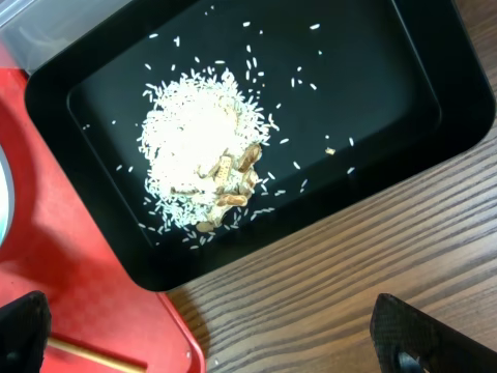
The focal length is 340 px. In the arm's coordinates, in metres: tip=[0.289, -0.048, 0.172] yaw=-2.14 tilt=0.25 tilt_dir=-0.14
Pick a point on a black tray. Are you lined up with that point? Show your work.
Black tray: pixel (403, 97)
Going straight down, the gripper lands at: (234, 185)
Offset right in the image: about 0.120 m
Offset up in the image: about 0.067 m
Image right, in the arm's axes = (cos(yaw), sin(yaw)) = (cos(-2.14), sin(-2.14)) = (-0.539, -0.842)
Image up, in the arm's axes = (-sin(yaw), cos(yaw)) = (0.842, -0.539)
Move = offset right * image right + offset up * image up = 0.120 * (-0.539, -0.842) + 0.067 * (0.842, -0.539) = (-0.008, -0.137) m
New position = tip + move = (0.289, -0.048) + (-0.008, -0.137) = (0.281, -0.185) m
Distance to move = sqrt((-0.008)^2 + (-0.137)^2) = 0.137 m
Lined up (within 0.02 m)? 0.137 >= 0.02, so no
